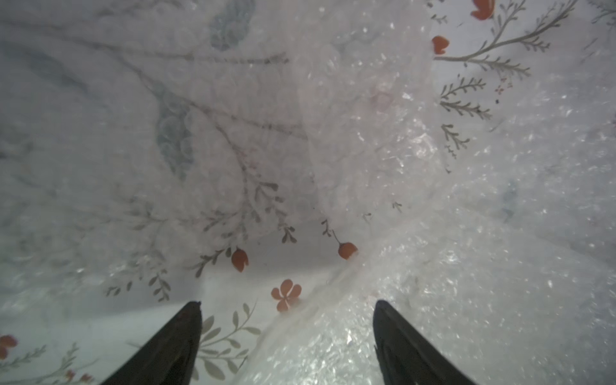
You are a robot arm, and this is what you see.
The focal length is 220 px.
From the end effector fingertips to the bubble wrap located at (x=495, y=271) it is 0.121 meters.
